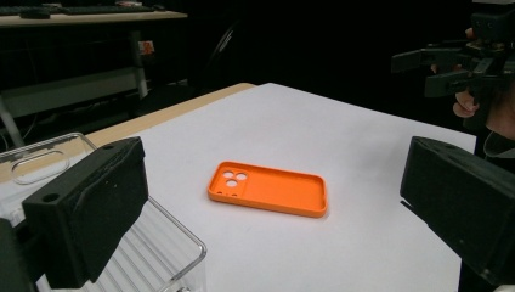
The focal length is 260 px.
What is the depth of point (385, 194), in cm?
36.8
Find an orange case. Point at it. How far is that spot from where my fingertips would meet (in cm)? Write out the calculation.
Where the fingertips would meet: at (279, 163), depth ≈ 11.4 cm
Orange case: at (245, 185), depth ≈ 36.6 cm
Ahead = object depth - fingertip depth = 36.6 - 11.4 = 25.2 cm
Right of the fingertips ≈ -2.5 cm
Down from the fingertips ≈ 4.7 cm
Distance = sqrt(ahead^2 + right^2 + down^2) = sqrt(25.2^2 + (-2.5)^2 + 4.7^2) = 25.8 cm
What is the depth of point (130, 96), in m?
2.185
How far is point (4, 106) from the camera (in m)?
1.286
